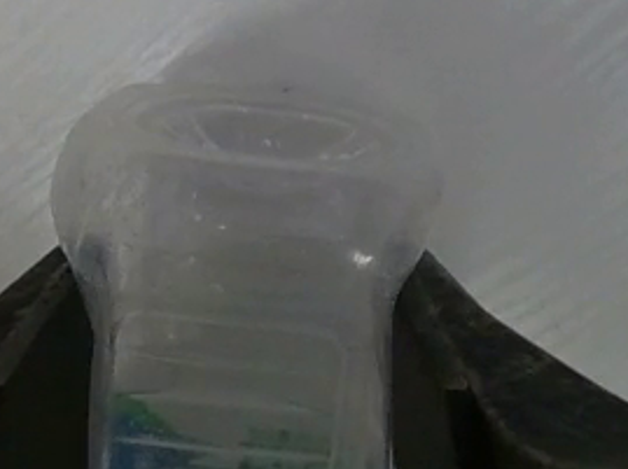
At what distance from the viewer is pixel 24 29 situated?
17.7 centimetres

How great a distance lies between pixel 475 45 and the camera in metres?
0.17

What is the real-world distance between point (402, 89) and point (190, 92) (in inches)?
1.62

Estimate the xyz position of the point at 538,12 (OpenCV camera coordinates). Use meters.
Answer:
(0.042, -0.042, 0.170)

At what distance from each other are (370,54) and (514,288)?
5.5cm

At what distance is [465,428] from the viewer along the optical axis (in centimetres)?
7.8

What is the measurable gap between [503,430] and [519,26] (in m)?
0.12

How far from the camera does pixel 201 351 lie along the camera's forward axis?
0.443ft

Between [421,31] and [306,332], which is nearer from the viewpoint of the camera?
[306,332]

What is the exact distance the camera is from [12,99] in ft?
0.59

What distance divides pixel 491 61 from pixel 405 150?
2.4 centimetres

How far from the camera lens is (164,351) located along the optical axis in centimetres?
13.5

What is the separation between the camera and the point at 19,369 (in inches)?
3.62

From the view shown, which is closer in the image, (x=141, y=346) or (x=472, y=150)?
(x=141, y=346)

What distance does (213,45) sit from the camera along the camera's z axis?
17.5 cm

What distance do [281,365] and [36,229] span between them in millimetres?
76

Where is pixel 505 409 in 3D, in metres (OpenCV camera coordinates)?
(0.016, 0.014, 0.078)

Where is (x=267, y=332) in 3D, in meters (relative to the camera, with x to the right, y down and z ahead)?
(-0.007, 0.014, 0.136)

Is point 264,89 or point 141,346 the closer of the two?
point 141,346

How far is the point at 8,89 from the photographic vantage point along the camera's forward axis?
180 mm

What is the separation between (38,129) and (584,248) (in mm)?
112
